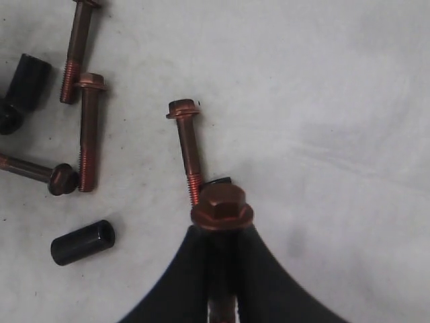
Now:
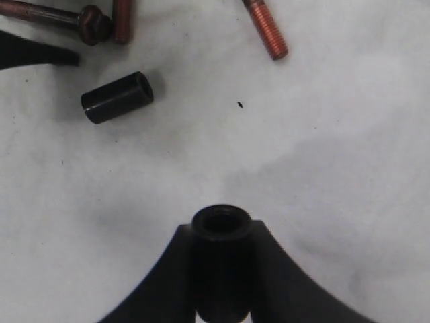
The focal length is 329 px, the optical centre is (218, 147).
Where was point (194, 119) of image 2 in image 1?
[151, 256]
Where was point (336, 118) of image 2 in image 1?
hidden
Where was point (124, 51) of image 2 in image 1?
[89, 196]
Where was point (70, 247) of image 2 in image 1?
out of view
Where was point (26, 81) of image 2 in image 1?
[4, 219]
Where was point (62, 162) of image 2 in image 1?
[35, 293]
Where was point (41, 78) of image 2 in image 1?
[16, 218]
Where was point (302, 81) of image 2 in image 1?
hidden
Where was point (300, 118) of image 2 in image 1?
hidden
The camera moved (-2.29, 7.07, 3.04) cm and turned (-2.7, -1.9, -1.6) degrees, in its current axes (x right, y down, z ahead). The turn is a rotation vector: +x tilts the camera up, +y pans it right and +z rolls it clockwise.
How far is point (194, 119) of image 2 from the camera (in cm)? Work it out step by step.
Match in image 1: (151, 256)
Lens distortion: small
Corrected for the turn = (151, 256) rotated by (2.7, 1.9, 1.6) degrees = (160, 237)
Disparity in y = 237 − 119 = 118 px
Pixels from centre = 237 − 147 = 90 px
Depth = (focal length × move down − pixels from centre × move ahead) ÷ disparity = (329 × 7.07 − 90 × 3.04) ÷ 118 = (2326.03 − 273.6) ÷ 118 = 2052.43 ÷ 118 = 17.4 cm
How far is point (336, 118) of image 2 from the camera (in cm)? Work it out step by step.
Match in image 1: hidden, so can't triangulate
Estimated depth ≈ 16.3 cm
